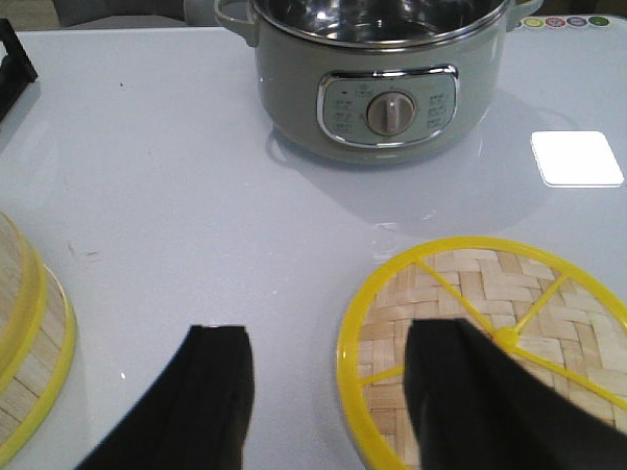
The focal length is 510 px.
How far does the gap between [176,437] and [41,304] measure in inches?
13.01

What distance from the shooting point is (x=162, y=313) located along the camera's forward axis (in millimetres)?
418

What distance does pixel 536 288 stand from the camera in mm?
381

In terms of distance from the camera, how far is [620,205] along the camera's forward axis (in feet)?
1.539

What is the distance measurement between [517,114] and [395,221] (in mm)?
211

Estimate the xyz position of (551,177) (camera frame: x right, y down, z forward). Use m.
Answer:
(0.229, -0.055, 0.496)

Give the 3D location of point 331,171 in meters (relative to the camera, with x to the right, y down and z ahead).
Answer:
(0.018, -0.064, 0.516)

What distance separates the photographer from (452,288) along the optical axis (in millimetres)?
381

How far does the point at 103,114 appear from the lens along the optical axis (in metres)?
0.594

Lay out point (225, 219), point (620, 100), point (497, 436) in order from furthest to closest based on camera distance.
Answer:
point (620, 100) > point (225, 219) > point (497, 436)

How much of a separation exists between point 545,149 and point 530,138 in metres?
0.021

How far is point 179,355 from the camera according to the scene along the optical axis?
94 mm

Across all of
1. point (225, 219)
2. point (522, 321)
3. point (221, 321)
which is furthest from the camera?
point (225, 219)

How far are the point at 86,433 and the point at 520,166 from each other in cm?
44.0

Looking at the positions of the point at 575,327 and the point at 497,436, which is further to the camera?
the point at 575,327

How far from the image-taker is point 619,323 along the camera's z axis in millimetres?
367

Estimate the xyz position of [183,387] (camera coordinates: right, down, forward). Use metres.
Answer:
(-0.021, 0.025, 0.086)

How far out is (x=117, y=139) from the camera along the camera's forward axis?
0.563 m

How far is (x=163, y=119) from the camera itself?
0.583 meters

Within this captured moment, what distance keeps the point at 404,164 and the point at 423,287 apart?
0.171 m

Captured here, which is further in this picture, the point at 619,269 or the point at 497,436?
the point at 619,269

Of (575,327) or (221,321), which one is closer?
(575,327)

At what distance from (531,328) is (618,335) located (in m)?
0.064
